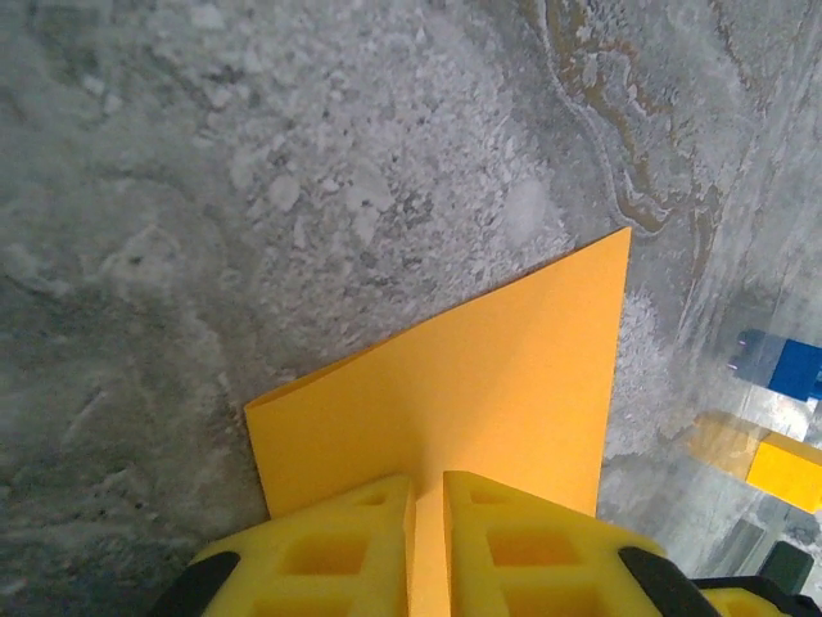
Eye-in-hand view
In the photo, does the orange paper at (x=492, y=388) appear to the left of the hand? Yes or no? No.
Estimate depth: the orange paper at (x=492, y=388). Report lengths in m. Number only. 0.101
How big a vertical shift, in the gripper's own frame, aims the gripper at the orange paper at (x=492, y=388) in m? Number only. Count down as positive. -0.014
